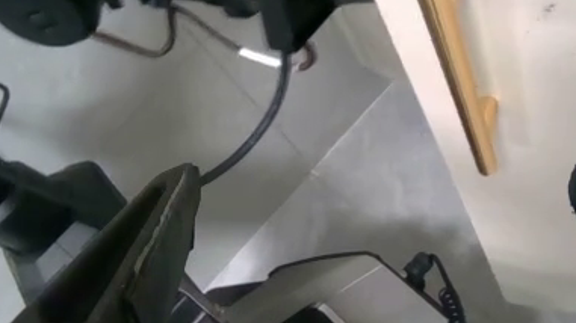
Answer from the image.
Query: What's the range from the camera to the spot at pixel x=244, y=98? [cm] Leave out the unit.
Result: 83.5
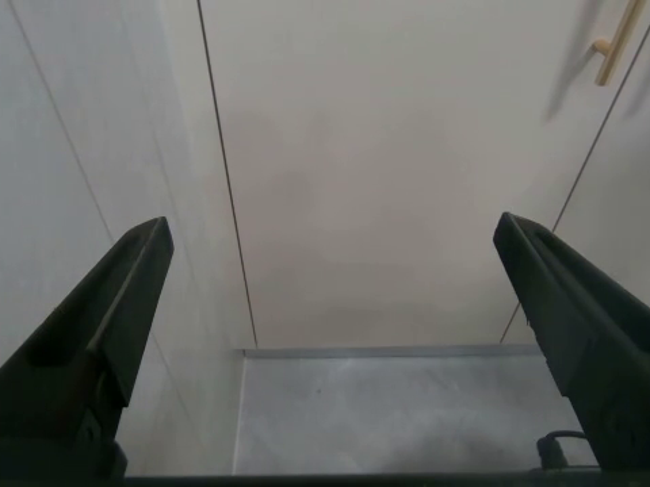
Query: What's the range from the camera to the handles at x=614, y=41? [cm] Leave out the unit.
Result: 39.3
